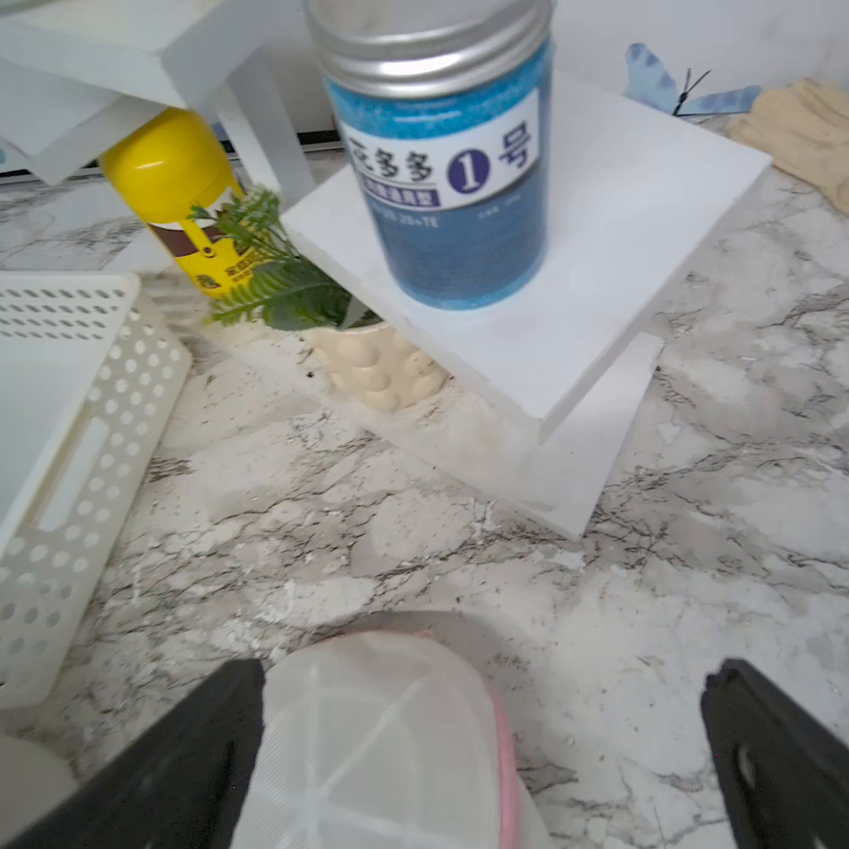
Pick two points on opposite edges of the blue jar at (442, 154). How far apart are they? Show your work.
True size ≈ 5.6 cm
Opposite edges: (347, 154), (548, 154)
Apparent size = 548 - 347 = 201 px
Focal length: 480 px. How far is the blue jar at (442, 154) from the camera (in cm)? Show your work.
Distance from the camera = focal length × true size / apparent size = 480 × 5.6 / 201 = 13.4 cm
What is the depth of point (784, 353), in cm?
33.6
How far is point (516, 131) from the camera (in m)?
0.123
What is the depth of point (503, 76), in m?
0.111
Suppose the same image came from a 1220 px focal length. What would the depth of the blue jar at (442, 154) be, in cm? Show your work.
Distance from the camera = focal length × true size / apparent size = 1220 × 5.6 / 201 = 34.0 cm
